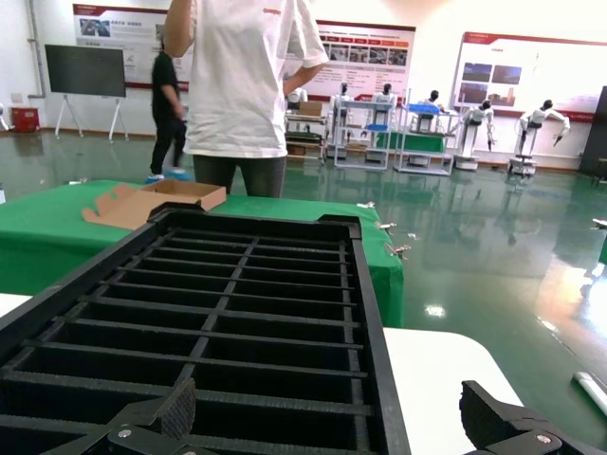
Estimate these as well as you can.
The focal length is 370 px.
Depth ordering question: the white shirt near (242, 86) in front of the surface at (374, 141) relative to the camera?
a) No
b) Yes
b)
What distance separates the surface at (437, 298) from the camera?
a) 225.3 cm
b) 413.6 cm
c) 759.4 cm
a)
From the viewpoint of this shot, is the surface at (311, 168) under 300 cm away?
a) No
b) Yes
a)
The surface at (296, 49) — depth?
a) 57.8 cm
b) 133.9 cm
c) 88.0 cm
b)
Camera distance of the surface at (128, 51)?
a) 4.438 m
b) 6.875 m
b)
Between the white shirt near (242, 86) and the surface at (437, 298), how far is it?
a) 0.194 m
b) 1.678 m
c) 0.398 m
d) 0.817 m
b)
